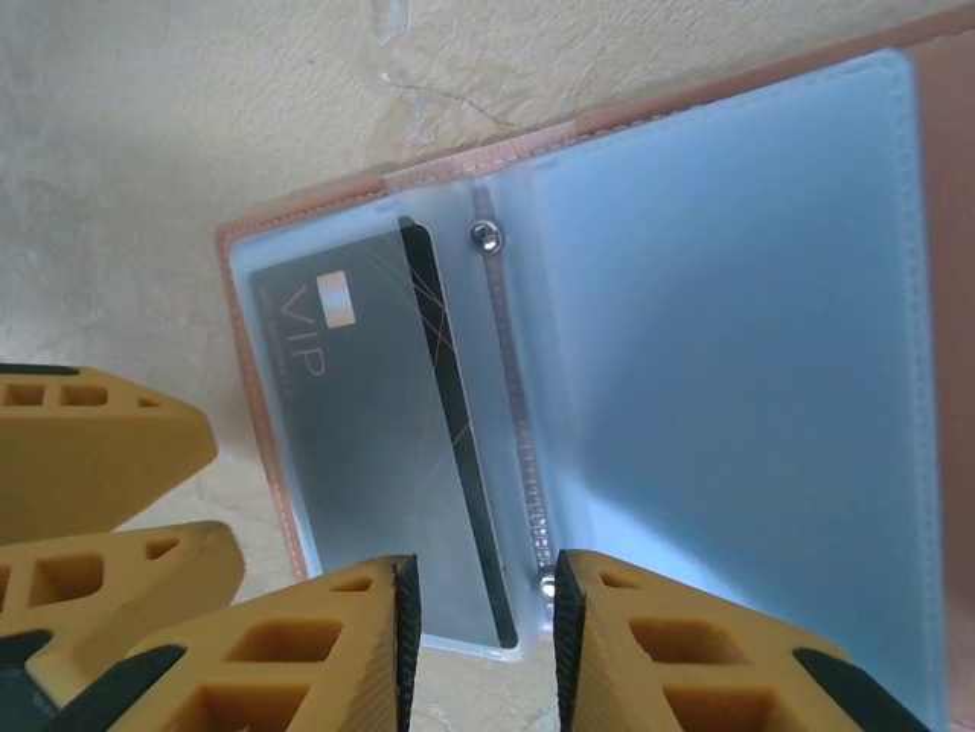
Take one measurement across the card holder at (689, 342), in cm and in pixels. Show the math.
Actual size ≈ 13.2 cm
Opposite edges: (271, 429), (931, 389)
Apparent size = √((931 − 271)² + (429 − 389)²) = 661 px
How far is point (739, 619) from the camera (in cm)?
6.9
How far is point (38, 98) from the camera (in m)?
0.18
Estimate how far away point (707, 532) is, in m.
0.11
